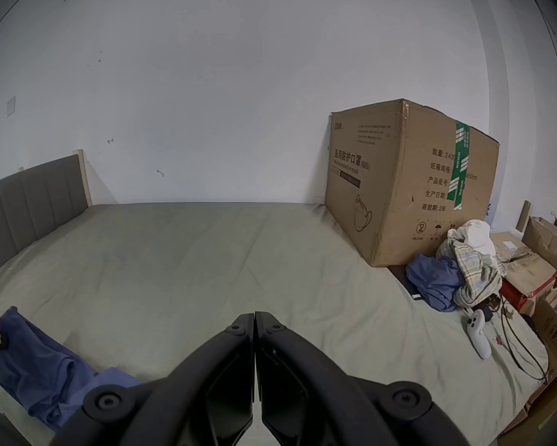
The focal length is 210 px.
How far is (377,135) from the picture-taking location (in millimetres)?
578

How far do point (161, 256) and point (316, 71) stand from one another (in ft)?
3.61

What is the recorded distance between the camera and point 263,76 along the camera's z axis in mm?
890

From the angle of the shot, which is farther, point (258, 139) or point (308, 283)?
point (258, 139)

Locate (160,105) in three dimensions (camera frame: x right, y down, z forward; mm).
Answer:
(-616, -635, 886)

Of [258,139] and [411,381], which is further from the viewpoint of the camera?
[258,139]

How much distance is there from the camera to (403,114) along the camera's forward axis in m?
0.44

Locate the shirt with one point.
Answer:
[37,360]

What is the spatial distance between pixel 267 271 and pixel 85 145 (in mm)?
1376

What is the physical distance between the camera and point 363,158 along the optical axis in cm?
68.9

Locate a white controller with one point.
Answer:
(478, 332)

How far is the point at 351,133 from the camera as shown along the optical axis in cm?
77.5

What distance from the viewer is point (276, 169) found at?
43.17 inches

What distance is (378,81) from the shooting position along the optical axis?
91.9 cm

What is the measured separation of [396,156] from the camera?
19.52 inches

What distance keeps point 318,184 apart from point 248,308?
33.95 inches

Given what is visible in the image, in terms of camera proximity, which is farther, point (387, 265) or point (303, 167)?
point (303, 167)

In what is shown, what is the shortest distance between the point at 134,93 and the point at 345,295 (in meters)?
1.36

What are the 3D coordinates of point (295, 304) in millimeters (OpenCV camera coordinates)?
(42, 188, 461)
